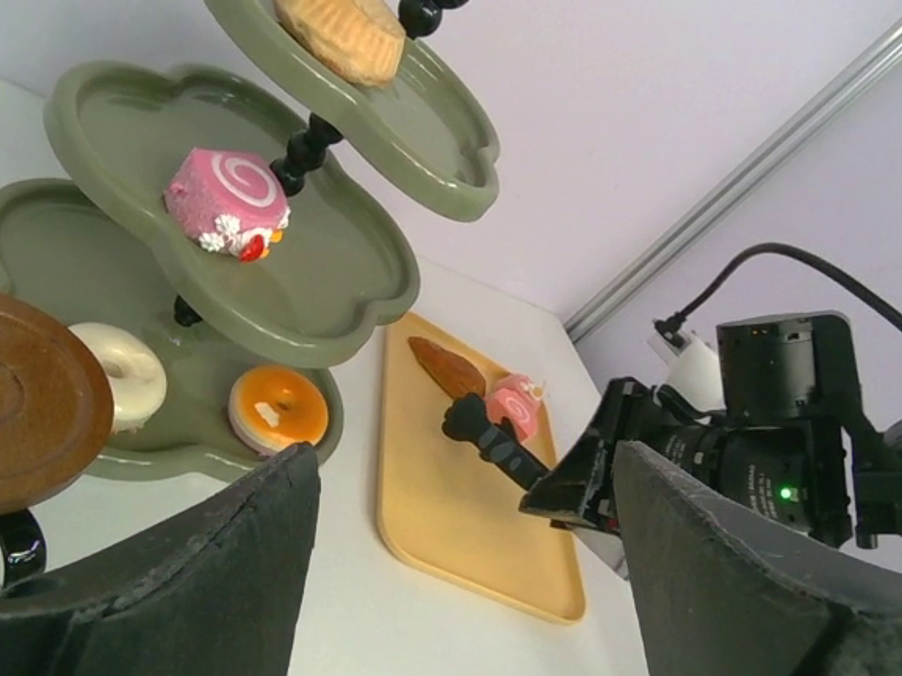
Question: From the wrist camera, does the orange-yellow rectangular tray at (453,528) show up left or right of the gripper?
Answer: left

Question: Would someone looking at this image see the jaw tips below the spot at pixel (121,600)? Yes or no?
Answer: No.

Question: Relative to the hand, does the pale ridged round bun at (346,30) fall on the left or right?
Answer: left

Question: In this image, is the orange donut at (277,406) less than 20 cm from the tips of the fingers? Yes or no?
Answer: No.

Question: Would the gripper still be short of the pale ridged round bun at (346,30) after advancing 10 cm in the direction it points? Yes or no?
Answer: Yes.

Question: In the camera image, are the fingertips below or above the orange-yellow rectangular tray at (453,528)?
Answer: Above.

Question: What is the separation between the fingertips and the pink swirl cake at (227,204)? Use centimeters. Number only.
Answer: 25.8

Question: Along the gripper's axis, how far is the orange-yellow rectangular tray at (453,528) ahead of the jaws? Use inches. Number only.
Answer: 7.0

